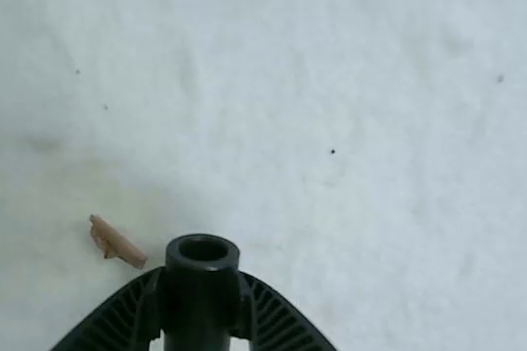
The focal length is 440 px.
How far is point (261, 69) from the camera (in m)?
0.129
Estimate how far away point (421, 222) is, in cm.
14.1
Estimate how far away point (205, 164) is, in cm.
13.5
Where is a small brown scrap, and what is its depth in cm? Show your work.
Pixel: (117, 242)
Edges: (90, 226), (140, 268)
Size in pixels = √((140 − 90)² + (268 − 226)²) = 65 px
Physical size ≈ 2.1 cm
Depth = focal length × physical size / size in pixels = 440 × 2.1 / 65 = 14.2 cm
